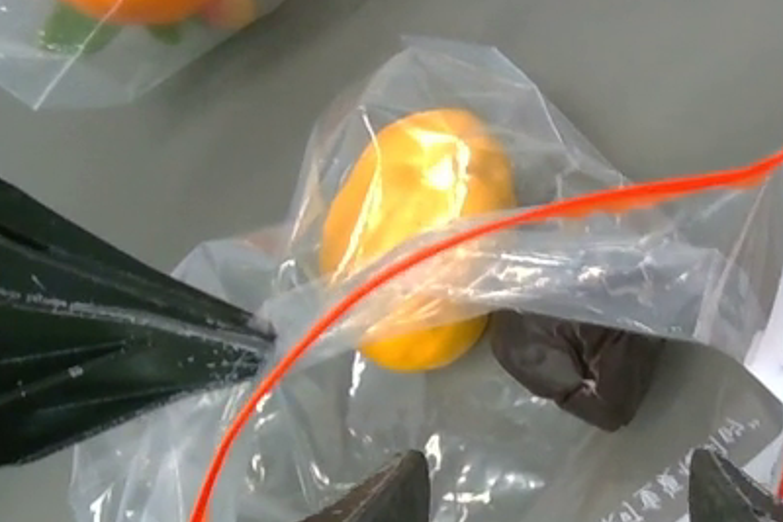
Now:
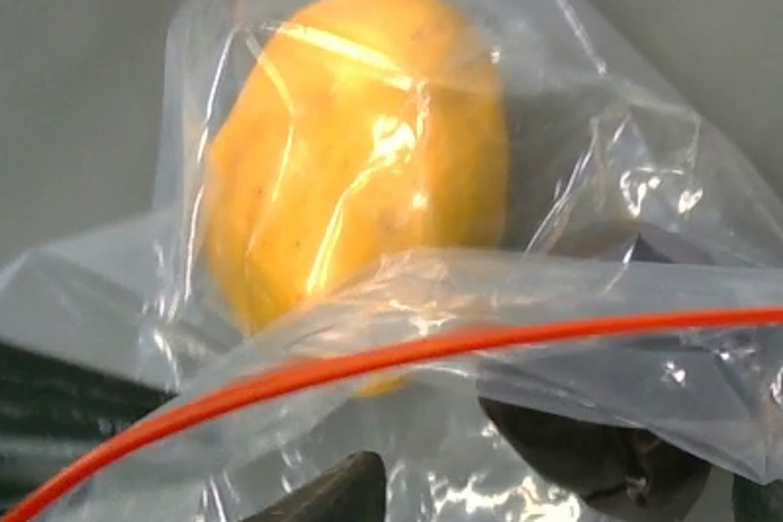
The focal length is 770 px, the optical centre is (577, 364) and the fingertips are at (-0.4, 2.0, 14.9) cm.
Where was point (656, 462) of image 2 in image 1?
[603, 370]
